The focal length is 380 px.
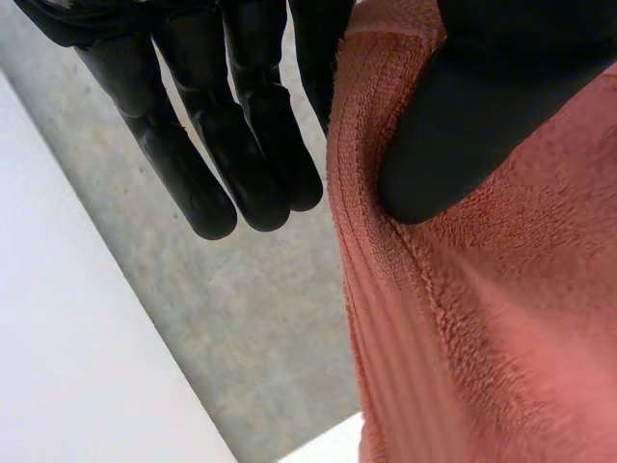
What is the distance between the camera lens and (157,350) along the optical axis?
61.7 cm

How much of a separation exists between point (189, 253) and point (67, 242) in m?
0.18

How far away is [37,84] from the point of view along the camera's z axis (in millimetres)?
603

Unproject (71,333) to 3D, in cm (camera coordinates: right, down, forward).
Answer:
(-30.3, 12.6, 47.9)

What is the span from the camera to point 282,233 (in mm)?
660

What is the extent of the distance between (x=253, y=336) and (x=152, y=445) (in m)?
0.22

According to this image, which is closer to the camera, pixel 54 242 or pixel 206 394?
pixel 54 242

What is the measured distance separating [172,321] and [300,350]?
0.23 m

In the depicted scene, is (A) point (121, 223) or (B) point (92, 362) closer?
(B) point (92, 362)

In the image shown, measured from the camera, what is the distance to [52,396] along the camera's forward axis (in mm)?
415

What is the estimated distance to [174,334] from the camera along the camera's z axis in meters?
0.65

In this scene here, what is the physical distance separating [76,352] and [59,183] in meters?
0.28

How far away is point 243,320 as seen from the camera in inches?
26.08

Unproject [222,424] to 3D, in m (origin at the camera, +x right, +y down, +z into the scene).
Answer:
(-0.154, 0.336, 0.665)

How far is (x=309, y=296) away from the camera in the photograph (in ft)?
2.21

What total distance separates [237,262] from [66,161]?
324 mm

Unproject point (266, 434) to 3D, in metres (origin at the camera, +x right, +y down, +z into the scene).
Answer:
(-0.077, 0.359, 0.676)

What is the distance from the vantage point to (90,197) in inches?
24.48

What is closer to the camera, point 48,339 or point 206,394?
point 48,339

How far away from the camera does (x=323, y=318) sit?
0.68 meters

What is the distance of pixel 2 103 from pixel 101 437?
1.638ft
